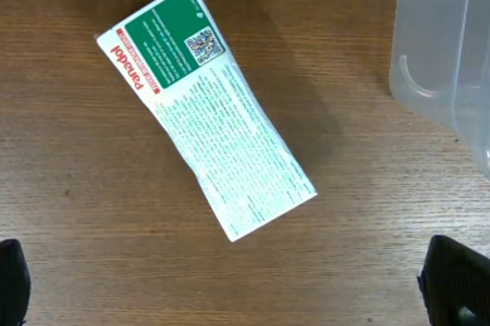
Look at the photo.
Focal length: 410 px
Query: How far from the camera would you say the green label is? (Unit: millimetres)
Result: 185
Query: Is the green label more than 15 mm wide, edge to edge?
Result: yes
